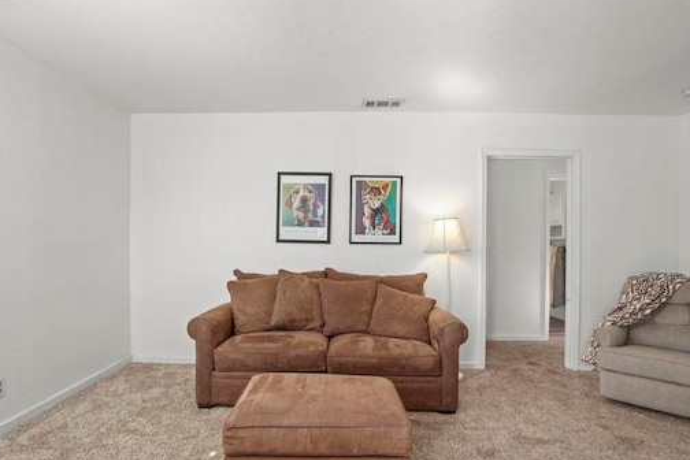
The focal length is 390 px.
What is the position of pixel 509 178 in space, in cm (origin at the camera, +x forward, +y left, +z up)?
(506, -207, 63)

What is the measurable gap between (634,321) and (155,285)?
4218 millimetres

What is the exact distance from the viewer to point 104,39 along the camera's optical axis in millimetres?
2449

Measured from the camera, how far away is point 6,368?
2288mm

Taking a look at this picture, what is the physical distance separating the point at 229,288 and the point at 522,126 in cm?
313

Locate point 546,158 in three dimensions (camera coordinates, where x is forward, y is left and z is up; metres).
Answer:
(3.90, -1.95, 0.68)

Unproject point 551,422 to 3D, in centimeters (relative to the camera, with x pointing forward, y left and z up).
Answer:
(258, -137, -129)

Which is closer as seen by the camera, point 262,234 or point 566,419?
point 566,419

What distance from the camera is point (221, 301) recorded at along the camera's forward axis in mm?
3802

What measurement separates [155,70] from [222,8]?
41.3 inches

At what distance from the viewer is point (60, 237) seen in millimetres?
2818

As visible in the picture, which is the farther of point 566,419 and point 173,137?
point 173,137

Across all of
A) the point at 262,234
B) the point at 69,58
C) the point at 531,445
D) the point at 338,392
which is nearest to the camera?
the point at 338,392

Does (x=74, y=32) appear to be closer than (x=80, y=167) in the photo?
Yes

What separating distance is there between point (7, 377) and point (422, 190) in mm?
3515

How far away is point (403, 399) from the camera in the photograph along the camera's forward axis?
2699 millimetres

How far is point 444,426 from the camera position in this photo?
249 cm

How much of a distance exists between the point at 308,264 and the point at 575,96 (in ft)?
9.03

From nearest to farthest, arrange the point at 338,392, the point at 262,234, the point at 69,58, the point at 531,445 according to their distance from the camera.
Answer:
the point at 338,392 → the point at 531,445 → the point at 69,58 → the point at 262,234

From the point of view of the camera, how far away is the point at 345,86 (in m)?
3.22

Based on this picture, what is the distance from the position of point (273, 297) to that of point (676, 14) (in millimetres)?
3113

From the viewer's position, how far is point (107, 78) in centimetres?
303

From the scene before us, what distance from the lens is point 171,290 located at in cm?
378
